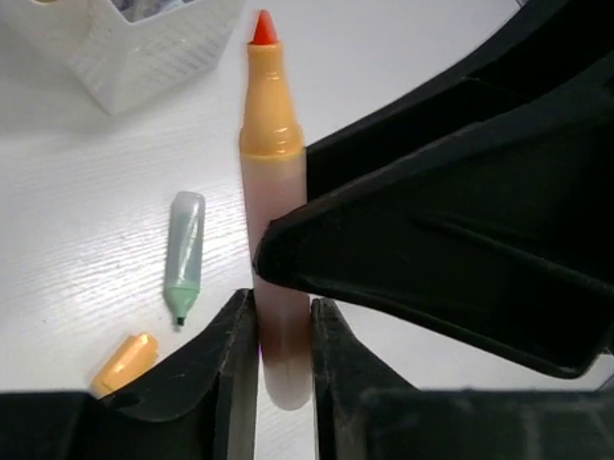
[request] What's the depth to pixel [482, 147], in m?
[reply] 0.101
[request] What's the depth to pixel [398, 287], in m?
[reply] 0.112
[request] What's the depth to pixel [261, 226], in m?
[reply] 0.114
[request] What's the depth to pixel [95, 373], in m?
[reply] 0.324
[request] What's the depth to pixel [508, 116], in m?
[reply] 0.105
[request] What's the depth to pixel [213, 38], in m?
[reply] 0.416
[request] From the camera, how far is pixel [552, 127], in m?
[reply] 0.097
